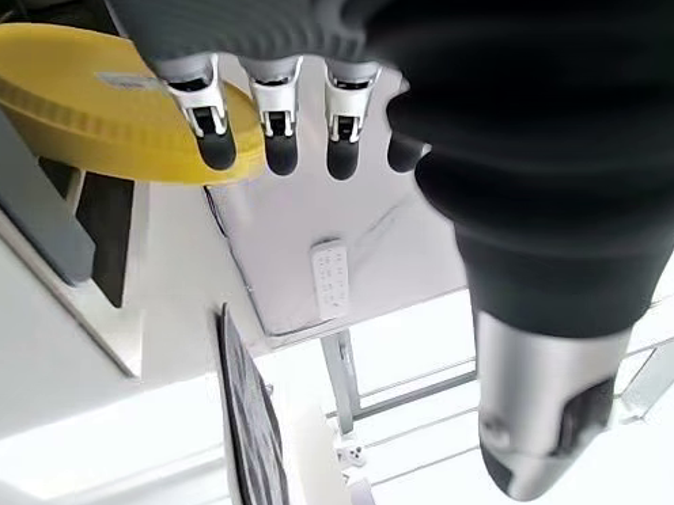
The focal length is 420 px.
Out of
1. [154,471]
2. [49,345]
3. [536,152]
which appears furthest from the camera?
[154,471]

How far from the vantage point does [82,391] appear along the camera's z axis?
0.15 m

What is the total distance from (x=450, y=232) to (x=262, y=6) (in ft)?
2.90

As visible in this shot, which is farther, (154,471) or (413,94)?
(154,471)

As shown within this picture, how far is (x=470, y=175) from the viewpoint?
2.33 inches

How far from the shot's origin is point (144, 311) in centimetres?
23.1

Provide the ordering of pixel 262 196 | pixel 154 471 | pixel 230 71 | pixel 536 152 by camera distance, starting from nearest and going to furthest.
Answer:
pixel 536 152, pixel 154 471, pixel 230 71, pixel 262 196

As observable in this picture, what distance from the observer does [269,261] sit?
82.9 cm

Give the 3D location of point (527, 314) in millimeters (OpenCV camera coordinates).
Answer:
(28, 9, 62)

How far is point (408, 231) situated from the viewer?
2.881ft

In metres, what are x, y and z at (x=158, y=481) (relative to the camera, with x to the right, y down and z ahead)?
(-0.078, 0.100, 0.186)

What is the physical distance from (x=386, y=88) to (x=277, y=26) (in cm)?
63.0

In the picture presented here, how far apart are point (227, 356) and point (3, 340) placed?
0.29 meters

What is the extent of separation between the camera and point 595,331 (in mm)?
60

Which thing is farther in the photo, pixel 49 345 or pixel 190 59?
pixel 49 345

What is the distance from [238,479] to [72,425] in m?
0.22

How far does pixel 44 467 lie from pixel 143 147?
14.6cm

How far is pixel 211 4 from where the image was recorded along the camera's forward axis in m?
0.07

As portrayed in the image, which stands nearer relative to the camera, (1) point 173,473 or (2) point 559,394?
(2) point 559,394

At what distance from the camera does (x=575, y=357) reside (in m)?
0.06

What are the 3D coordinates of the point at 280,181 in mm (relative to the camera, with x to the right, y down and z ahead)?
(-96, -121, 717)

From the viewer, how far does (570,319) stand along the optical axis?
6.0cm

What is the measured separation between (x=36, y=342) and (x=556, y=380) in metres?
0.14
